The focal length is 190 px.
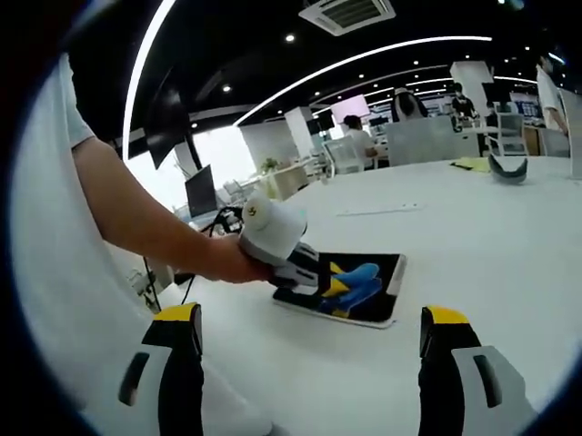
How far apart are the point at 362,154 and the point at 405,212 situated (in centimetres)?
188.8

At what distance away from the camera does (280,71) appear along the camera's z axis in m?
3.16

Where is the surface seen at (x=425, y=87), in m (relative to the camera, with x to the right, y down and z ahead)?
(4.051, -4.478, 4.231)

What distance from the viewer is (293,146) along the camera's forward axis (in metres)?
6.23

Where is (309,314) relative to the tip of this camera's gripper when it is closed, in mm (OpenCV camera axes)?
(-2, 97, 159)

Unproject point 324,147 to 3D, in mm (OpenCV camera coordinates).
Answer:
(265, -958, 2344)

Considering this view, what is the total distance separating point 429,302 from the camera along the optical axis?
21.1cm

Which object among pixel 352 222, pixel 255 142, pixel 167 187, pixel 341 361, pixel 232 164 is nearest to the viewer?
pixel 341 361

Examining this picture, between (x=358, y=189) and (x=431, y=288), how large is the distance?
0.63 meters

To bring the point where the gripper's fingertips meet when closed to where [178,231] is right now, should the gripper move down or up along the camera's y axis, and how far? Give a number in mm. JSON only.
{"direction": "up", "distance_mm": 45}

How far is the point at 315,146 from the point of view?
5262mm

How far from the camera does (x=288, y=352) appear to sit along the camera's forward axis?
225 mm

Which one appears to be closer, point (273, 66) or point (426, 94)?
point (273, 66)

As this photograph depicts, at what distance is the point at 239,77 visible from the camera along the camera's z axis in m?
2.87

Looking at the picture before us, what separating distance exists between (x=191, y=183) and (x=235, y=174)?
4093mm

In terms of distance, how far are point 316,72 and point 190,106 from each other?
8.952ft

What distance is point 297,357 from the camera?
214 millimetres

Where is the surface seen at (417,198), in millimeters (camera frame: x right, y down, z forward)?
(358, -72, 523)

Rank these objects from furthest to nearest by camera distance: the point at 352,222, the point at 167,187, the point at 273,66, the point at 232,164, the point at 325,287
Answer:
1. the point at 232,164
2. the point at 167,187
3. the point at 273,66
4. the point at 352,222
5. the point at 325,287

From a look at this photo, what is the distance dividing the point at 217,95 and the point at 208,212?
12.611 ft

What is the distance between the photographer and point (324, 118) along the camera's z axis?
358.8cm

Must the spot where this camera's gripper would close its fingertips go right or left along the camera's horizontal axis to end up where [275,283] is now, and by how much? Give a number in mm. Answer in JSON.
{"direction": "left", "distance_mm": 51}

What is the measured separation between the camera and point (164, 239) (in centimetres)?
16.5

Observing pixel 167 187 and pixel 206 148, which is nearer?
pixel 167 187

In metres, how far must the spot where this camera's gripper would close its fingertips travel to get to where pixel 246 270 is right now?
0.13

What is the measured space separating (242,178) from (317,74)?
3.26m
